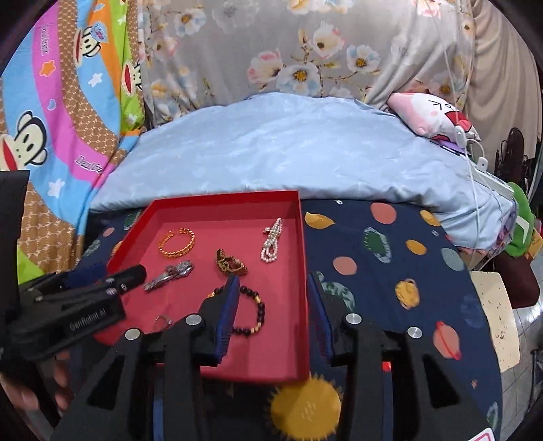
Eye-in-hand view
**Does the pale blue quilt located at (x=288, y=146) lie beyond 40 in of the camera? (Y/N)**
N

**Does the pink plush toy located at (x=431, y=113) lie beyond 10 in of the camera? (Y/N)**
Y

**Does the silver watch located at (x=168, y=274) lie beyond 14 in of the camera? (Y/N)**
N

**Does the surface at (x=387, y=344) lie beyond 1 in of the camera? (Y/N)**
Y

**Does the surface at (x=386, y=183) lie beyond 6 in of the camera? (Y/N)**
Y

